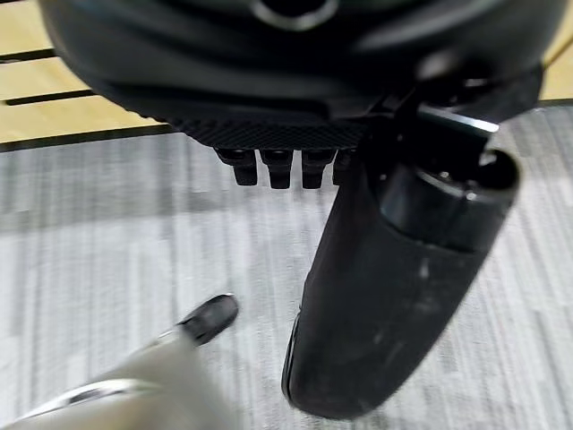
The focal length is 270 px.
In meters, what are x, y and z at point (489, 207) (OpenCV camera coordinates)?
(0.035, -0.003, 0.050)

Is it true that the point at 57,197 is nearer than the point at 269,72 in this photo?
No

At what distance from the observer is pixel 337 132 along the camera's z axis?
0.218 feet

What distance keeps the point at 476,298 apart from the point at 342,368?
70.9 cm

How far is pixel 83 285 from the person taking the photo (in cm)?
60.4

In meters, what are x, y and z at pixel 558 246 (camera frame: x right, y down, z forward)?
(0.644, 0.053, 0.678)

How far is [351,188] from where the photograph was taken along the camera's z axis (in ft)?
0.200

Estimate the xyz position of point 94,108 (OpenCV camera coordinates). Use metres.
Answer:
(-0.398, -0.226, 0.527)

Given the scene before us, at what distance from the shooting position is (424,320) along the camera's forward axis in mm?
63

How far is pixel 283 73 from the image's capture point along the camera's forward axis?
1.87 inches

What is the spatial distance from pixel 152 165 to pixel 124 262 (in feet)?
0.792

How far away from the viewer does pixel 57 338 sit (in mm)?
578

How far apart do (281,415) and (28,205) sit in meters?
0.751

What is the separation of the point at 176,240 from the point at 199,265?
8.0cm

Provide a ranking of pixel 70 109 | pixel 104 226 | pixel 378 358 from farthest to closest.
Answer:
1. pixel 104 226
2. pixel 70 109
3. pixel 378 358

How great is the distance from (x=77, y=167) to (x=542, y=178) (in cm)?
117.8

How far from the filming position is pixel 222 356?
581mm

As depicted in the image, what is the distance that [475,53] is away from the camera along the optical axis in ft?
0.146

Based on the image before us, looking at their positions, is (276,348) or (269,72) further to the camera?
(276,348)

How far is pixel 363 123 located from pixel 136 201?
28.18 inches

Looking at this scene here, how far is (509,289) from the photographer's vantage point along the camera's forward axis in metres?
0.651

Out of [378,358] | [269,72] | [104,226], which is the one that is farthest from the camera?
[104,226]
